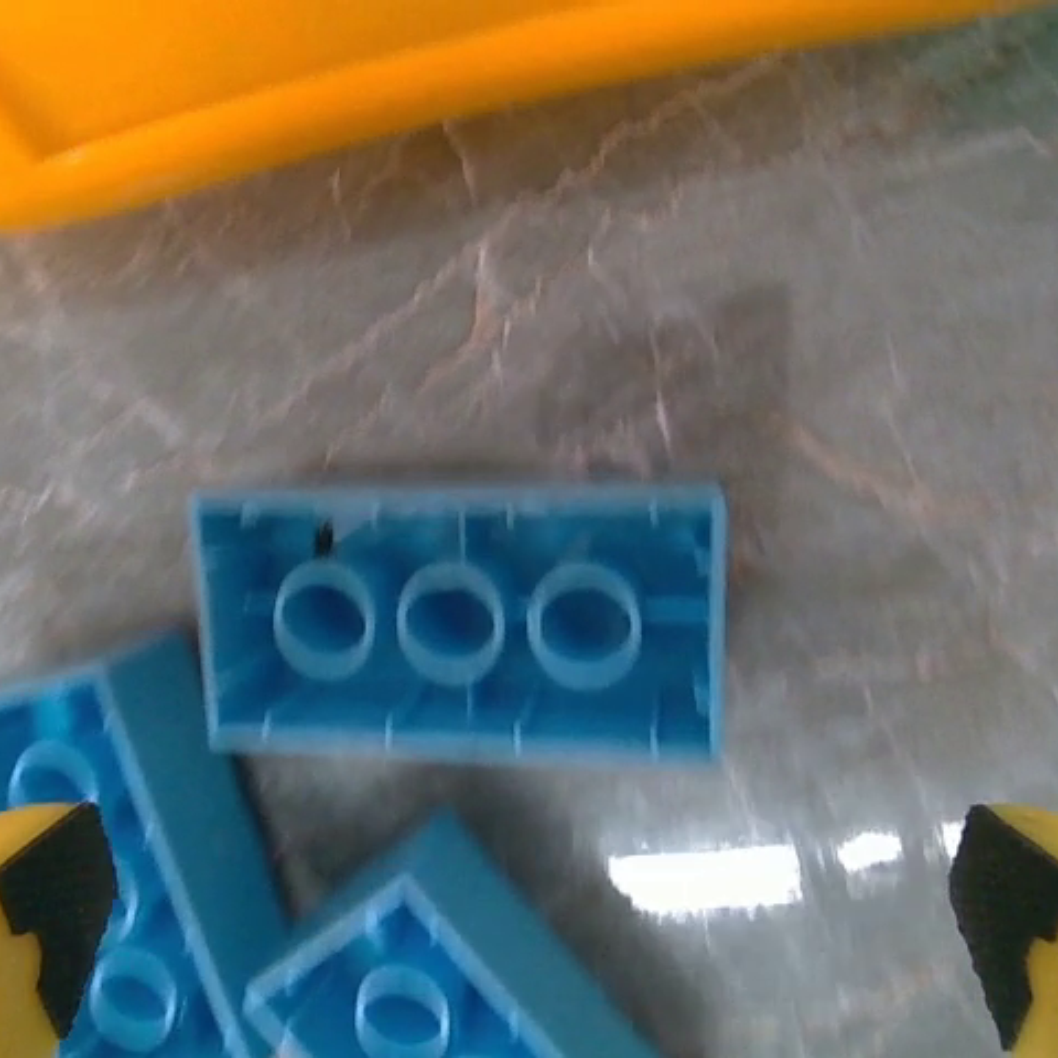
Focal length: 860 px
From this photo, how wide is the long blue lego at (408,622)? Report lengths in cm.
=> about 3.3 centimeters
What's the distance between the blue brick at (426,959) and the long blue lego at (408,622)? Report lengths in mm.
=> about 47 millimeters
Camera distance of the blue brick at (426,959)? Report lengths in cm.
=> about 11.3 centimeters
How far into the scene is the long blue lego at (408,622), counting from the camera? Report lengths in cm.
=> about 10.3 centimeters
